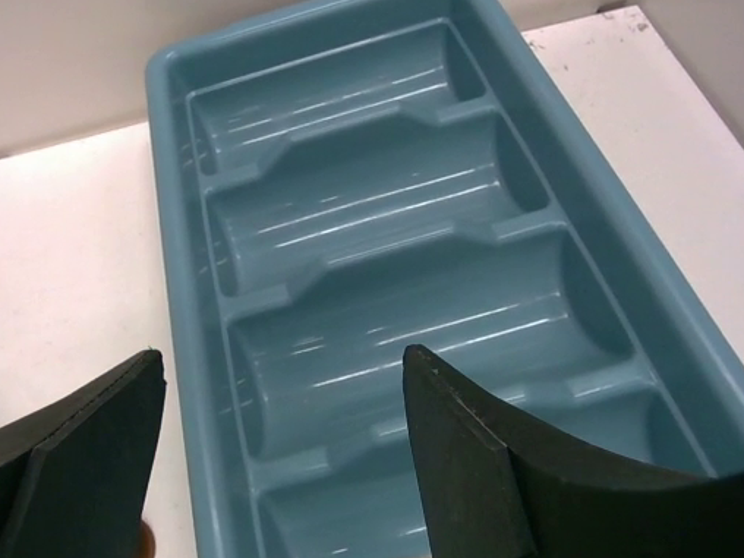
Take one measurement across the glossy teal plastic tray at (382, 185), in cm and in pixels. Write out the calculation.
Physical size ≈ 29.3 cm
Edge pixels: (178, 375), (650, 232)
Size in the image = √((650 − 178)² + (375 − 232)²) = 493 px
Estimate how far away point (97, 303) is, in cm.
49.8
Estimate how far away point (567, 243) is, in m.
0.396
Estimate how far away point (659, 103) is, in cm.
50.0
